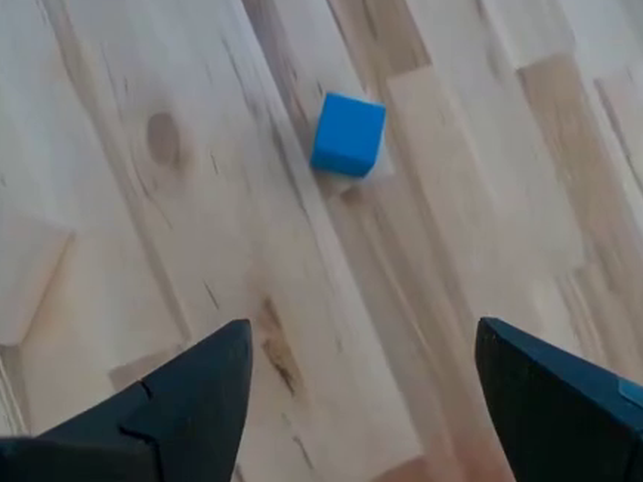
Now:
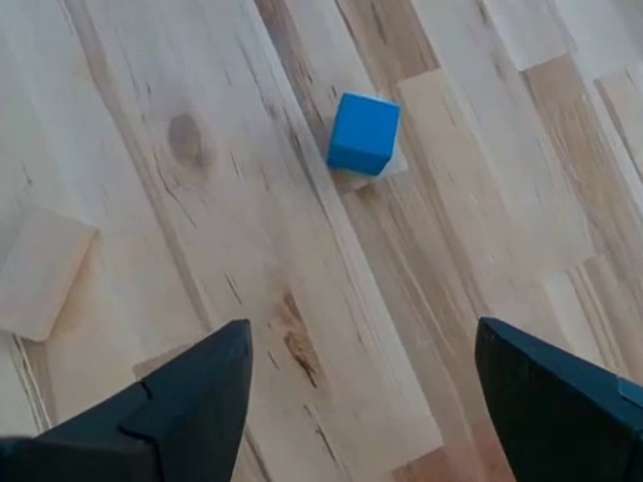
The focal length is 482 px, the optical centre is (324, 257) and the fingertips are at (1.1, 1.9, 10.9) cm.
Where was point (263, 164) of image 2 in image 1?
[244, 165]
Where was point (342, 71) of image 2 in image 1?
[328, 68]
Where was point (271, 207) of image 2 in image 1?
[251, 210]
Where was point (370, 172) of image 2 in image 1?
[355, 174]
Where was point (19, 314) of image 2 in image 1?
out of view
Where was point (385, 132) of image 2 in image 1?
[370, 134]
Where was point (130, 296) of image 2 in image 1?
[106, 300]
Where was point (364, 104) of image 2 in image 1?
[349, 105]
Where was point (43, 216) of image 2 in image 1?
[17, 218]
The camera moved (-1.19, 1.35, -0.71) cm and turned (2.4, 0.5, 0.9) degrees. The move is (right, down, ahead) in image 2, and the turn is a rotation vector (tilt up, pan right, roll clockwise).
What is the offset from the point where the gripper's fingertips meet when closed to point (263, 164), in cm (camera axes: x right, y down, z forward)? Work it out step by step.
Match in image 1: (244, 165)
Lens distortion: small
With the camera's turn undone = (244, 165) rotated by (-2.4, -0.5, -0.9) degrees = (239, 187)
Disparity in x = 239 - 263 = -24 px
Pixels from centre = 239 - 324 = -85 px
Depth = (focal length × move right - pixels from centre × move ahead) / disparity = (482 × (-1.19) - (-85) × (-0.71)) / (-24) = (-573.58 - 60.35) / (-24) = -633.93 / (-24) = 26.4 cm
Right of the camera = (x - centre x) × depth / focal length = (263 - 324) × 26.4 / 482 = -3.3 cm
Down from the camera = (y - centre y) × depth / focal length = (164 - 257) × 26.4 / 482 = -5.1 cm
Offset = (right, down, depth) - fingertips = (-3.3, -5.1, 26.4) - (1.1, 1.9, 10.9) = (-4.4, -7.0, 15.5) cm
Between the fingers? no
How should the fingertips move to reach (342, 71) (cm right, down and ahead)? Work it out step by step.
Match in image 1: (328, 68)
Lens distortion: small
With the camera's turn undone = (328, 68) rotated by (-2.4, -0.5, -0.9) degrees = (321, 91)
Disparity in x = 321 - 342 = -21 px
Pixels from centre = 321 - 324 = -3 px
Depth = (focal length × move right - pixels from centre × move ahead) / disparity = (482 × (-1.19) - (-3) × (-0.71)) / (-21) = (-573.58 - 2.13) / (-21) = -575.71 / (-21) = 27.4 cm
Right of the camera = (x - centre x) × depth / focal length = (342 - 324) × 27.4 / 482 = 1.0 cm
Down from the camera = (y - centre y) × depth / focal length = (71 - 257) × 27.4 / 482 = -10.6 cm
Offset = (right, down, depth) - fingertips = (1.0, -10.6, 27.4) - (1.1, 1.9, 10.9) = (-0.1, -12.5, 16.5) cm
Between the fingers? no
